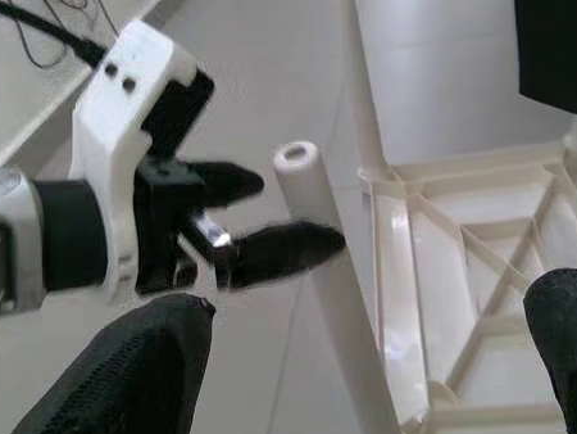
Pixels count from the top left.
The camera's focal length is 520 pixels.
Comparing the point at 158,334 with the point at 491,406, the nearer to the camera is the point at 158,334.
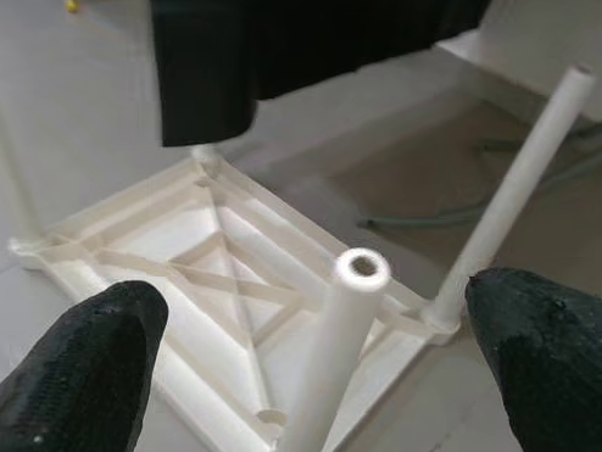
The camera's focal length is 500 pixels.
Comparing the point at 288,193 with the point at 199,295, the nearer to the camera is the point at 199,295.
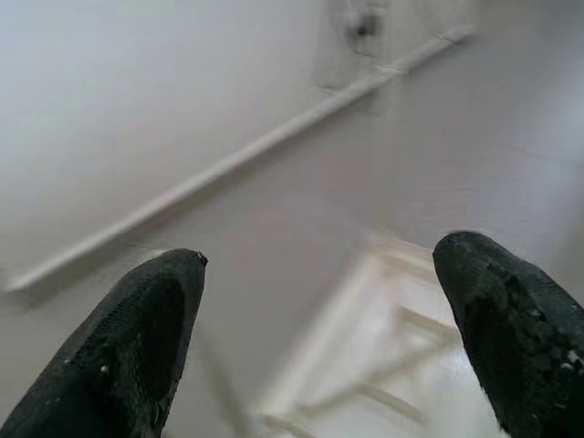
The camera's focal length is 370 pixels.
Comparing the point at 190,282 with the point at 306,342, the nearer to the camera is the point at 190,282.
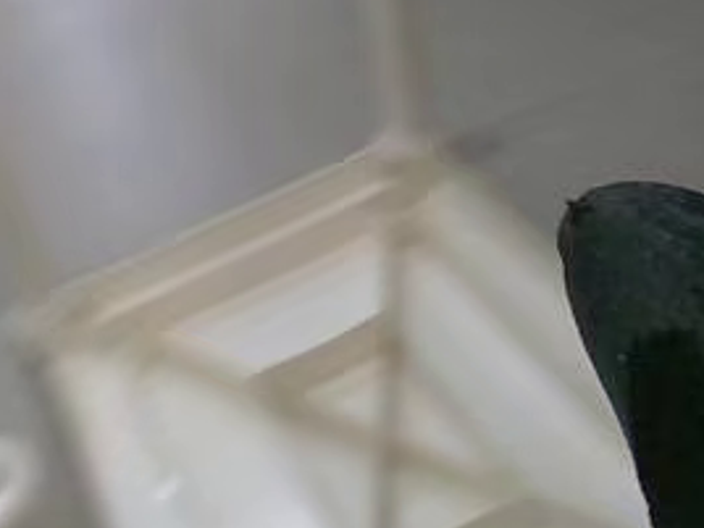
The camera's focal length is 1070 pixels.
Comparing the point at 605,282 with the point at 124,329, the nearer to the camera is the point at 605,282.
